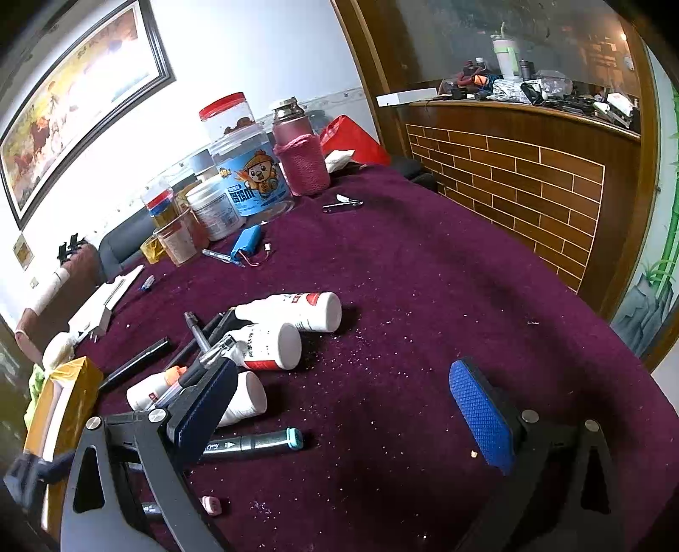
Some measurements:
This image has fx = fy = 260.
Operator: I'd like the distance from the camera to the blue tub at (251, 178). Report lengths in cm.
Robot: Around 35.8 cm.
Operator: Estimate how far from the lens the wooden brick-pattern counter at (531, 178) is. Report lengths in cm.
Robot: Around 56.2 cm.
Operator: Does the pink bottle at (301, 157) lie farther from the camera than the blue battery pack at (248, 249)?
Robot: Yes.
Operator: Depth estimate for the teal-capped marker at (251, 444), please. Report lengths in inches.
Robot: Around 5.1 in.
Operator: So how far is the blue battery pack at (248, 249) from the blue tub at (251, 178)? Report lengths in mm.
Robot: Around 119 mm.
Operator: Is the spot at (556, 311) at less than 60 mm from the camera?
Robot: No.
